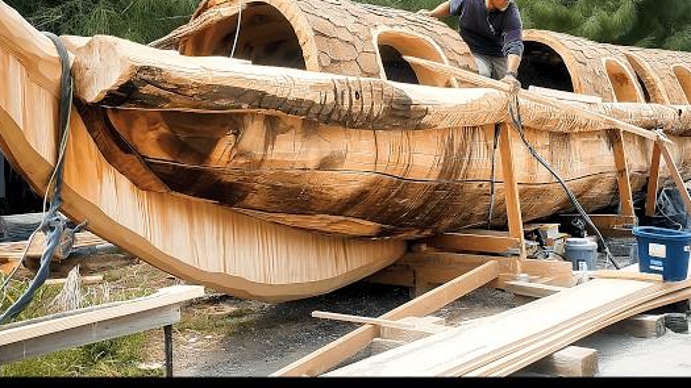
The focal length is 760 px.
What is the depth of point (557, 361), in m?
2.975
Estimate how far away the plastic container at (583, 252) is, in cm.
461.3
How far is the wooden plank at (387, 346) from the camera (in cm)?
305.9
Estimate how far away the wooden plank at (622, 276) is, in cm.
396.8
